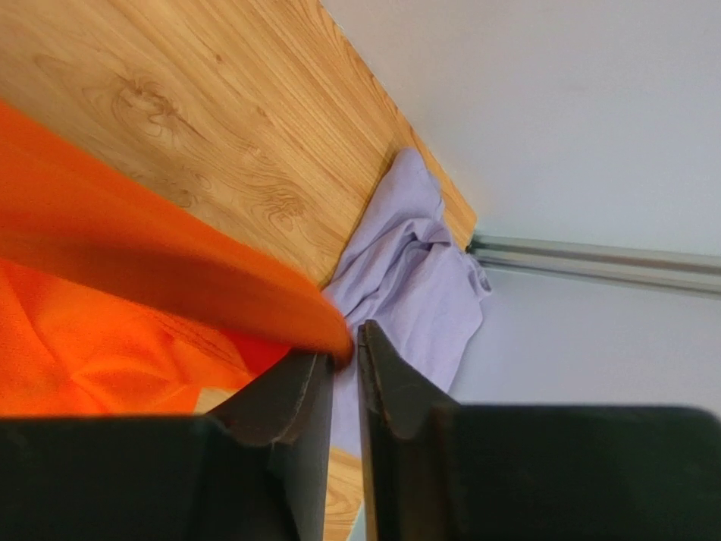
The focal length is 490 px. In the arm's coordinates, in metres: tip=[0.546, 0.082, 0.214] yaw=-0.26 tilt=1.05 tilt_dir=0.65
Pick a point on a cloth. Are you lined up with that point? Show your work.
Cloth: at (410, 283)
Going straight down, the gripper lands at: (104, 274)
Gap right in the picture: about 0.227 m
Gap up in the picture: about -0.025 m
Picture right, in the arm's axes = (cos(yaw), sin(yaw)) = (cos(-0.26), sin(-0.26)) = (0.966, -0.257)
Picture up, in the arm's axes = (-sin(yaw), cos(yaw)) = (0.257, 0.966)
Move = gap right * picture right + gap up * picture up = 0.227 * (0.966, -0.257) + (-0.025) * (0.257, 0.966) = (0.213, -0.082) m
New position = tip + move = (0.546, 0.082) + (0.213, -0.082) = (0.759, 0.000) m
Length of the move = sqrt(0.213^2 + (-0.082)^2) = 0.228 m
Lined up (within 0.02 m)? 0.228 >= 0.02, so no
